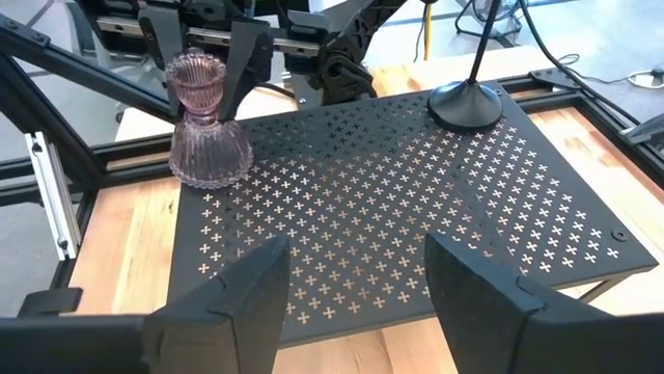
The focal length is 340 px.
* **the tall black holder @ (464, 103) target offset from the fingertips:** Right 11.2 cm, up 2.2 cm, forward 21.7 cm.
